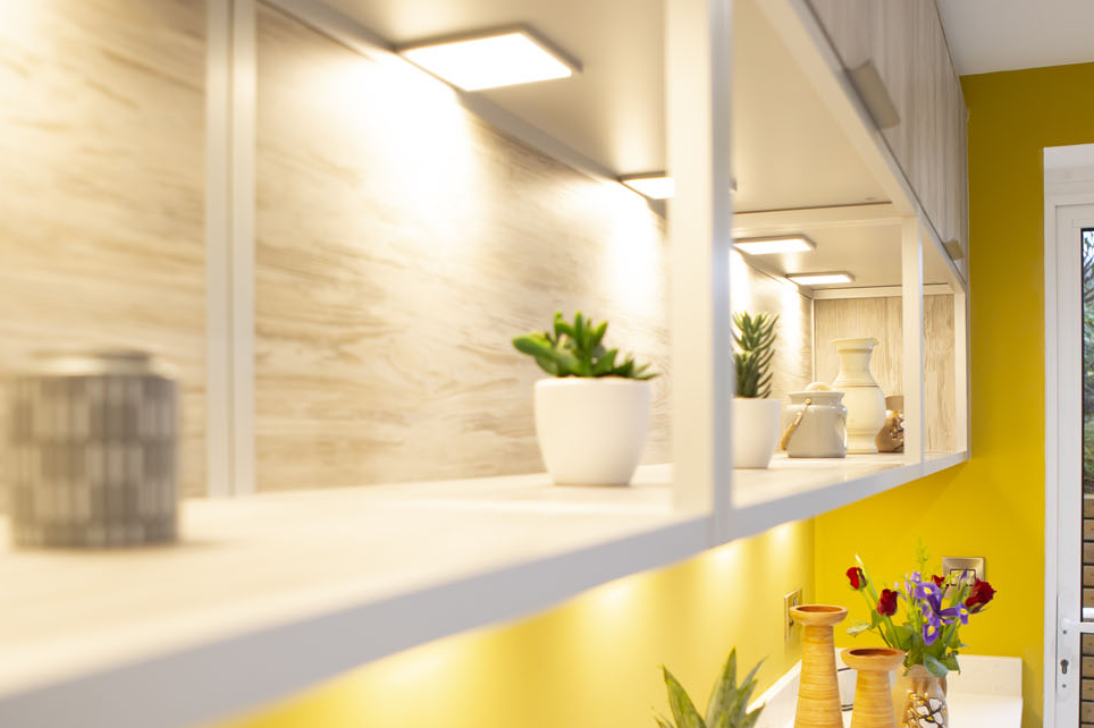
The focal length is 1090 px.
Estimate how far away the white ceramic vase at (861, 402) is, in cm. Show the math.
Opposite edges: (850, 337), (867, 454)
Actual span ≈ 22.9 cm
Span in the image = √((867 − 850)² + (454 − 337)²) = 118 px
Distance = focal length × actual span / span in the image = 1090 × 22.9 / 118 = 211.5 cm
